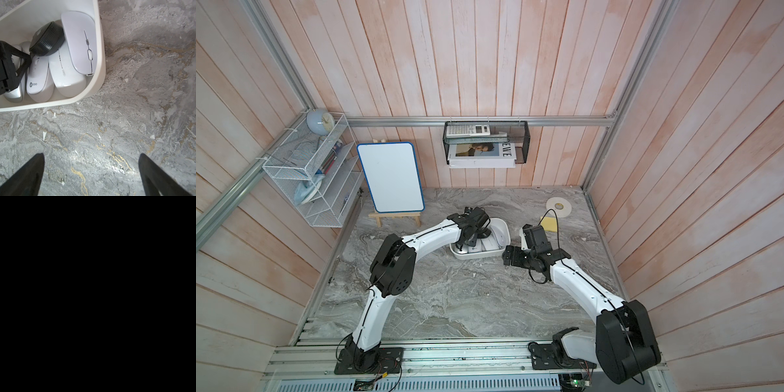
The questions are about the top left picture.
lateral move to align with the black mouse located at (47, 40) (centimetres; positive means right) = -7.0
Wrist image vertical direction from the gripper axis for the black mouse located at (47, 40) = up
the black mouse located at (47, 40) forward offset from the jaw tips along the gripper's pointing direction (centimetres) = 13.0
